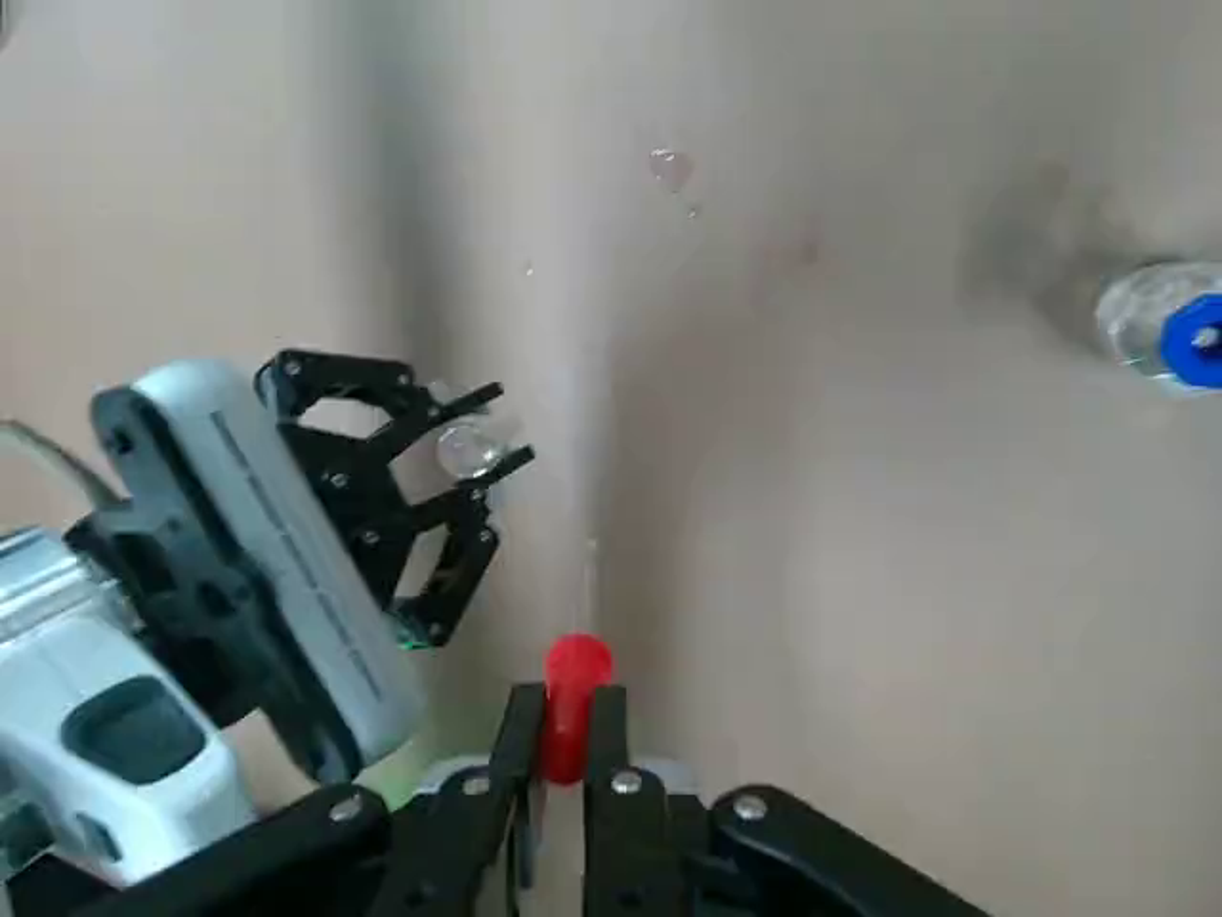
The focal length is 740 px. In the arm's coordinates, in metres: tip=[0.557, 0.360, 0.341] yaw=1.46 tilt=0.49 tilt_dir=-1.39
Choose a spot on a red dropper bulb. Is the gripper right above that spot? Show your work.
Red dropper bulb: pixel (579, 667)
Where the gripper would land: (857, 426)
Error right in the image ≈ 0.000 m
Error up in the image ≈ 0.011 m (as if seen from straight overhead; perspective puts the point's pixel below the landing spot)
Image right, in the arm's axes = (cos(yaw), sin(yaw)) = (cos(1.46), sin(1.46)) = (0.111, 0.994)
Image up, in the arm's axes = (-sin(yaw), cos(yaw)) = (-0.994, 0.111)
Move = error right × image right + error up × image up = 0.000 × (0.111, 0.994) + 0.011 × (-0.994, 0.111) = (-0.011, 0.001) m
Goal = tip + move = (0.557, 0.360) + (-0.011, 0.001) = (0.546, 0.361) m
Length of the move = √((-0.011)² + 0.001²) = 0.011 m
Lined up (within 0.02 m)? 0.011 < 0.02, so yes
